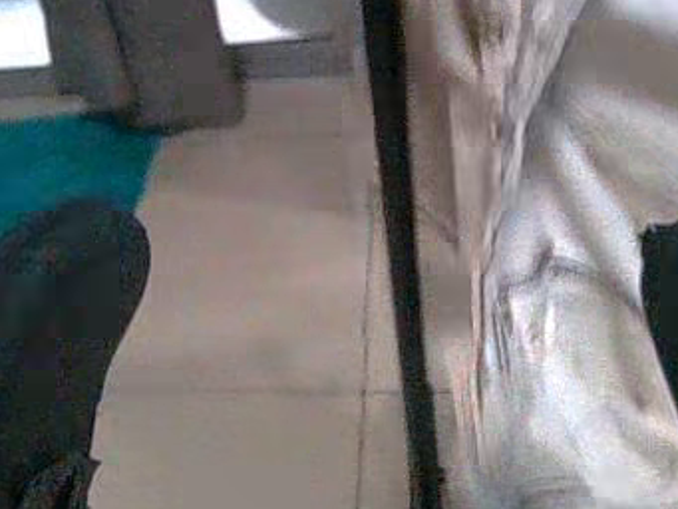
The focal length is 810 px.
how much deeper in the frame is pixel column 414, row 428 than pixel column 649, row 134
48.0 cm
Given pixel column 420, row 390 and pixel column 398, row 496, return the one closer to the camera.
Pixel column 420, row 390
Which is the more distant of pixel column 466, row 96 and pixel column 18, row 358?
Pixel column 466, row 96
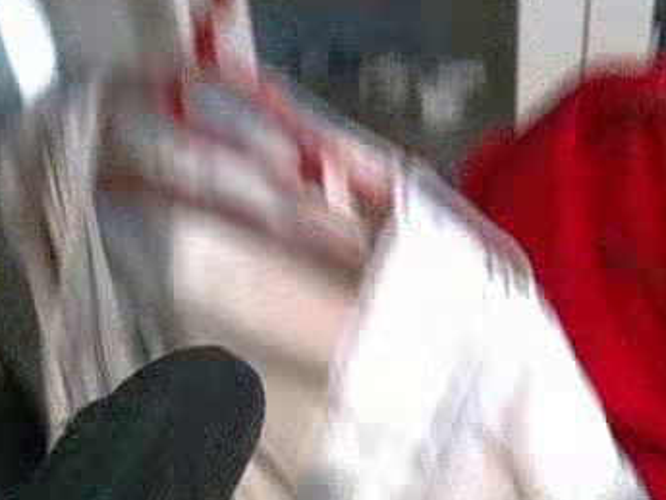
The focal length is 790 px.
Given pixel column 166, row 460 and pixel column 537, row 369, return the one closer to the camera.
Pixel column 166, row 460
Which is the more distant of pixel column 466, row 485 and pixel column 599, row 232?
Pixel column 599, row 232
